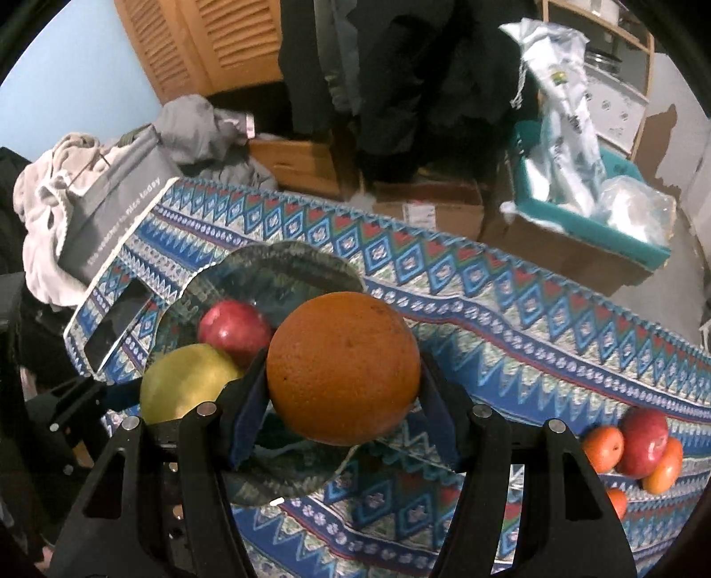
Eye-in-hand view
is the camera less than 2 inches away from the pear at column 186, row 383
[A] Yes
[B] No
[B]

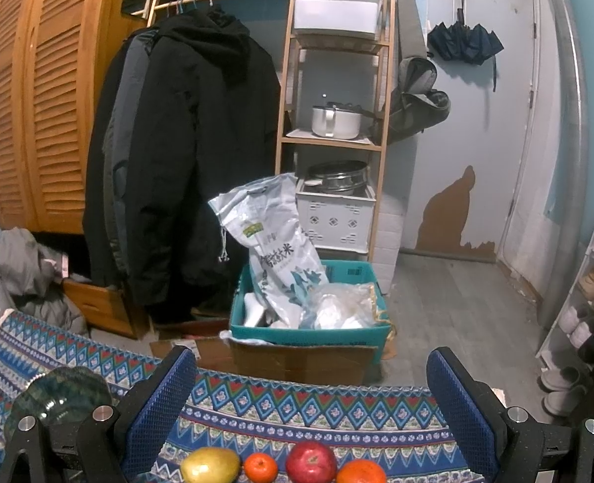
is the camera less than 40 inches away from the spot at column 201, row 387
[A] No
[B] Yes
[B]

